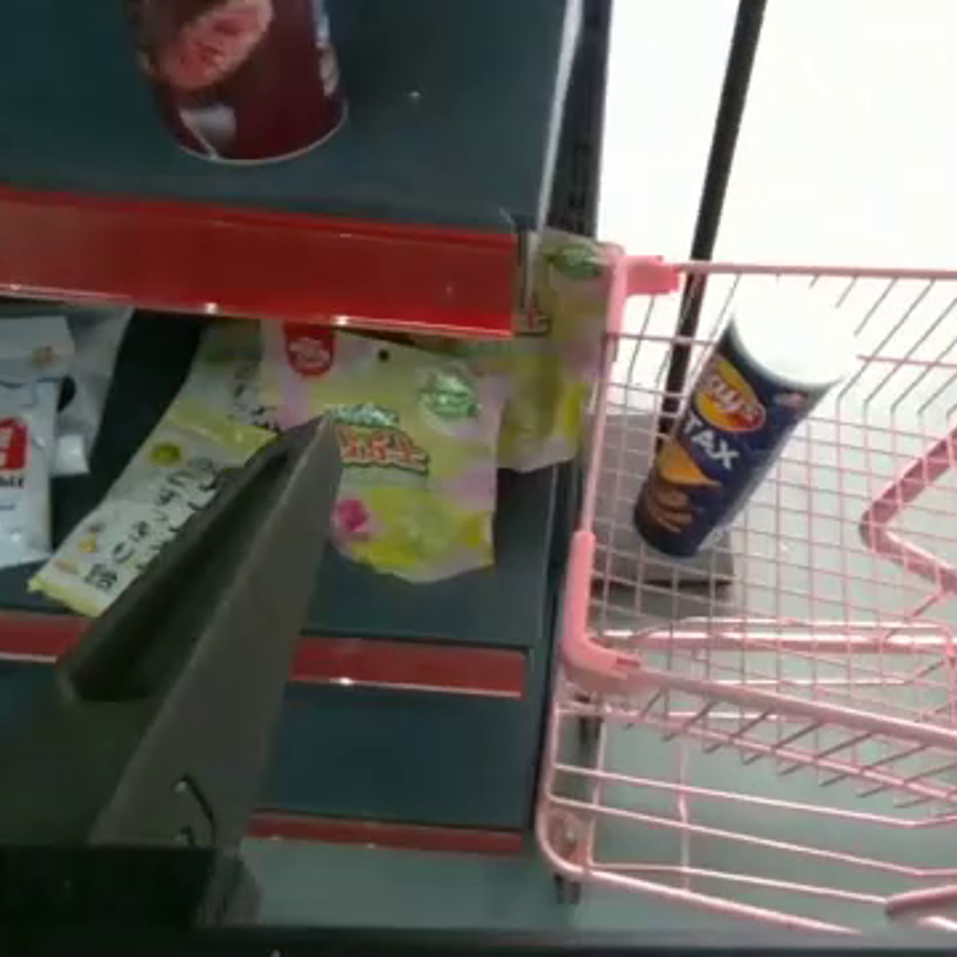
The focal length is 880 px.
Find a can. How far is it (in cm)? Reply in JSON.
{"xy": [237, 54], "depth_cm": 27.7}
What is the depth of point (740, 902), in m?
1.046
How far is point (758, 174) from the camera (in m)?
1.884
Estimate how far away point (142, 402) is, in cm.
74.4
